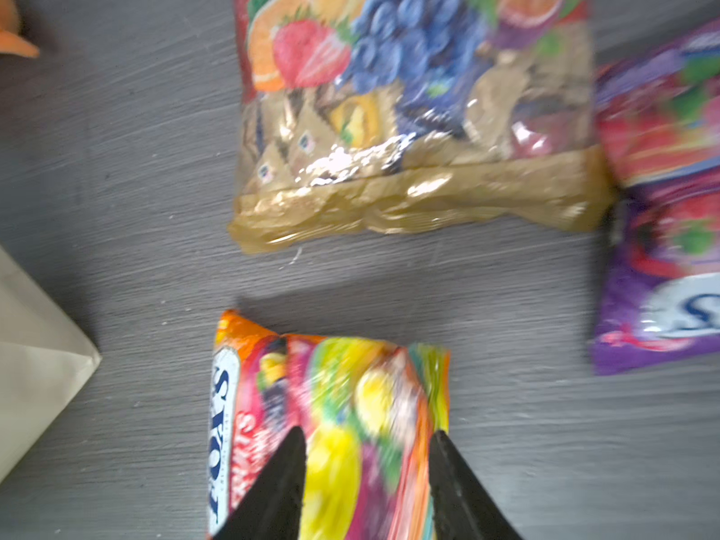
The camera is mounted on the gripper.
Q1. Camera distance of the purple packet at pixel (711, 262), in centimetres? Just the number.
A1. 12.5

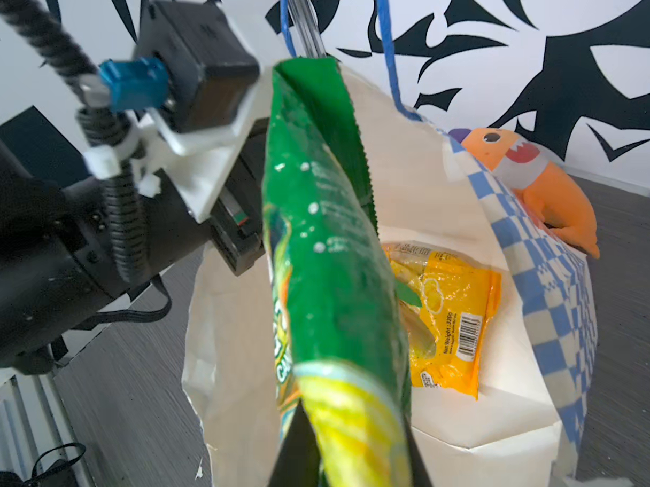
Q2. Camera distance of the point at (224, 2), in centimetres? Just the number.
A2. 61.5

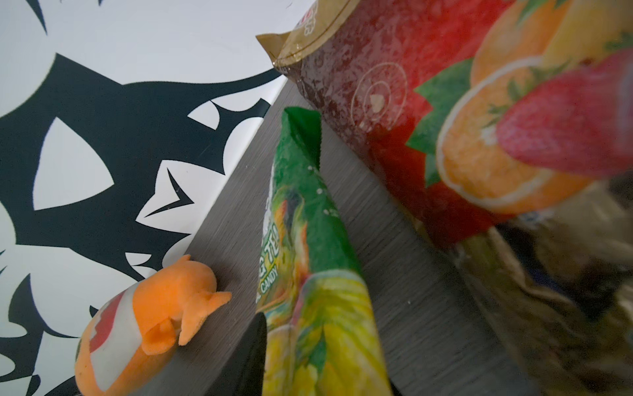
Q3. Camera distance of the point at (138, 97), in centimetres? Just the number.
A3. 22.2

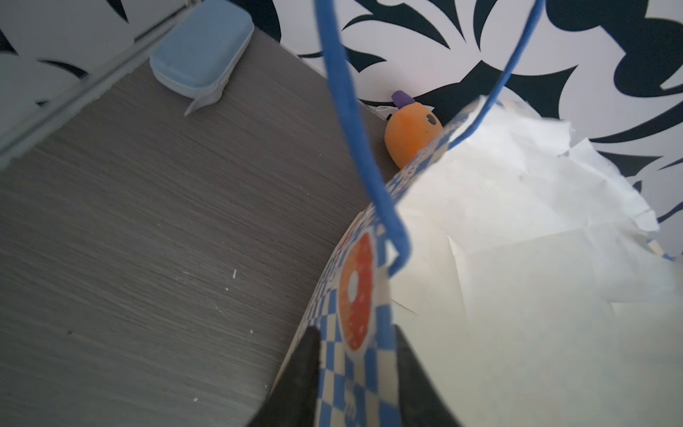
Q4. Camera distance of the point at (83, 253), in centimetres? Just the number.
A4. 24.4

